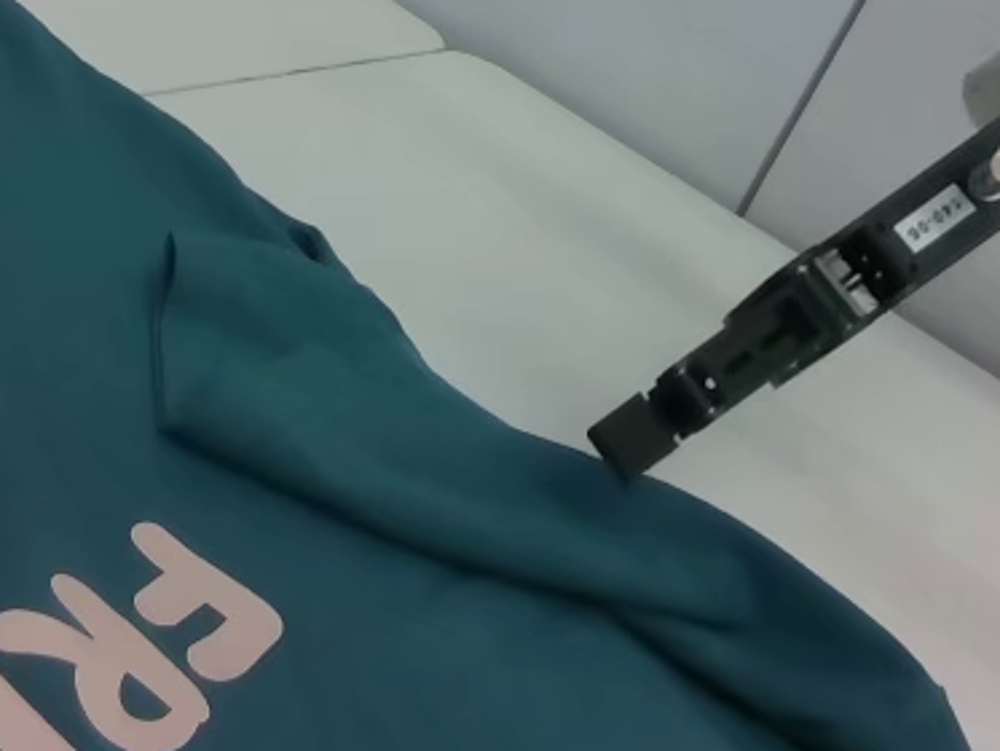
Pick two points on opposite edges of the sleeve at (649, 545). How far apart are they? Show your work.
Physical size ~ 25.6 cm
Edge pixels: (164, 300), (942, 694)
Size in the image = sqrt((942 - 164)**2 + (694 - 300)**2) = 872 px
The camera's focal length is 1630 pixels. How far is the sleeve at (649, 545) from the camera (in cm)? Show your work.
Distance from the camera = focal length * physical size / size in the image = 1630 * 25.6 / 872 = 47.9 cm
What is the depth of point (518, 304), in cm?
64.1
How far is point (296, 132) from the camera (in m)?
0.701
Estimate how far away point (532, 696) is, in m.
0.426
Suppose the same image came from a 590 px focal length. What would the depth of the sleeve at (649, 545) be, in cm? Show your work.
Distance from the camera = focal length * physical size / size in the image = 590 * 25.6 / 872 = 17.3 cm
